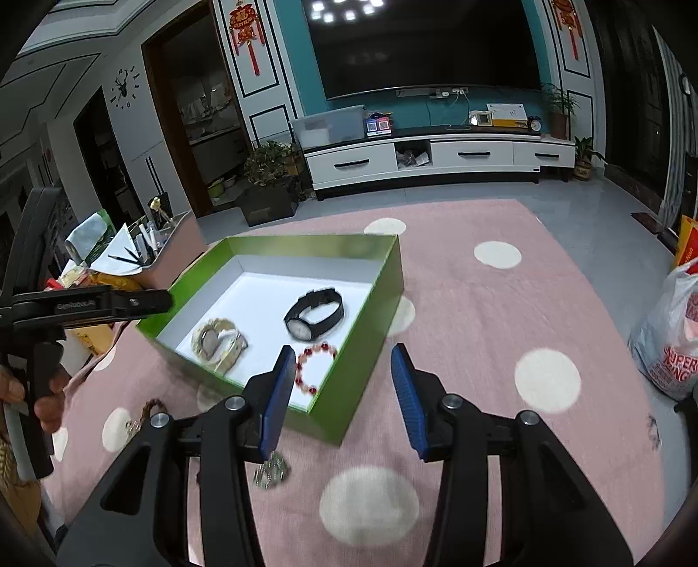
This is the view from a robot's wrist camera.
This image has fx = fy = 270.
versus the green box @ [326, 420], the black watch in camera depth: farther
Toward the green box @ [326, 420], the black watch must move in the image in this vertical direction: down.
